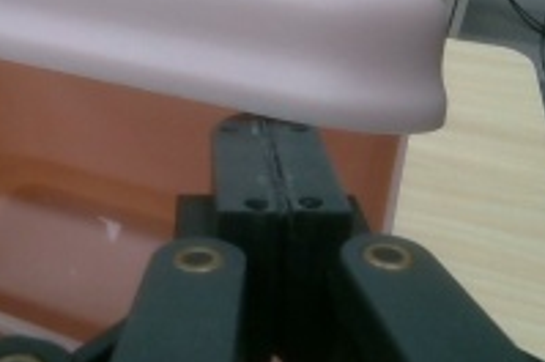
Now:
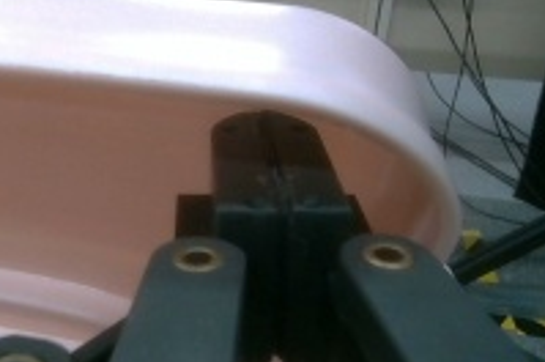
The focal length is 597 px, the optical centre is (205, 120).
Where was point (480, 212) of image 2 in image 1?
out of view
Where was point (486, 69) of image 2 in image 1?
out of view
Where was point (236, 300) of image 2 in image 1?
on the gripper
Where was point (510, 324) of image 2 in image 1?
out of view
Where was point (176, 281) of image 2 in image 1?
on the gripper
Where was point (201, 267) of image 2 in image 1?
on the gripper
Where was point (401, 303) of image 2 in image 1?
on the gripper
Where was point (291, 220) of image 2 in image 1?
on the gripper
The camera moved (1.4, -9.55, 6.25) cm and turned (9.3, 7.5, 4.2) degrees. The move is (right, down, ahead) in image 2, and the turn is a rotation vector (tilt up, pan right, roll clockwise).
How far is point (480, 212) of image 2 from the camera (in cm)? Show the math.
Match in image 1: out of view, so can't triangulate
Depth by eye ≈ 148.5 cm
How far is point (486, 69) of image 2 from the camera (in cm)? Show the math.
Match in image 1: out of view, so can't triangulate
Depth by eye ≈ 145.8 cm
